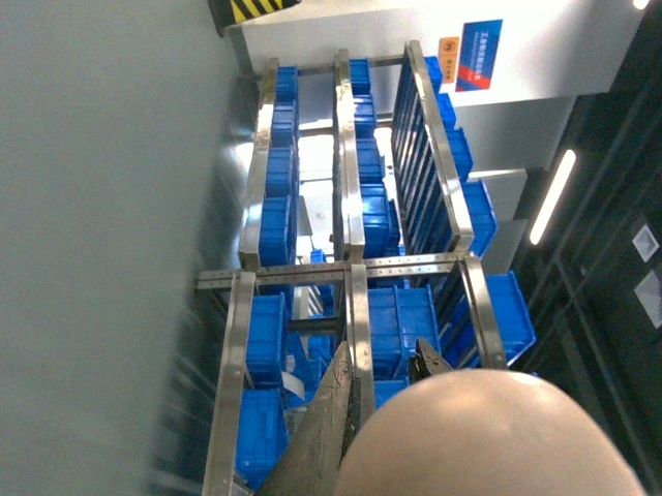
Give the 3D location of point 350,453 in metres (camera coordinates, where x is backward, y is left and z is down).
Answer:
(-0.075, -0.002, 0.035)

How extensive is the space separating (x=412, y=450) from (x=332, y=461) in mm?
14

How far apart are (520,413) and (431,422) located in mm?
15

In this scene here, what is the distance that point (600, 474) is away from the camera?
0.214ft

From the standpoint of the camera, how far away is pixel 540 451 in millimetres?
66

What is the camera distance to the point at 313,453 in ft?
0.24

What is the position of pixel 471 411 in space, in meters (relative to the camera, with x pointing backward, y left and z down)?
(-0.073, -0.023, 0.027)

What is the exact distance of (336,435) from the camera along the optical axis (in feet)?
0.26

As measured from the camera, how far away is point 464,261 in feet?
6.53

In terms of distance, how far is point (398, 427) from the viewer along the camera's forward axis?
0.07 m

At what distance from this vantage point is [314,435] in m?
0.07

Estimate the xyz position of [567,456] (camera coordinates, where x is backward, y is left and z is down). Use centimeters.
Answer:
(-6.6, -3.6, 3.2)

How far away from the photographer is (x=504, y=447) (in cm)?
6.7

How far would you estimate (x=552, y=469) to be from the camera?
6.5 cm
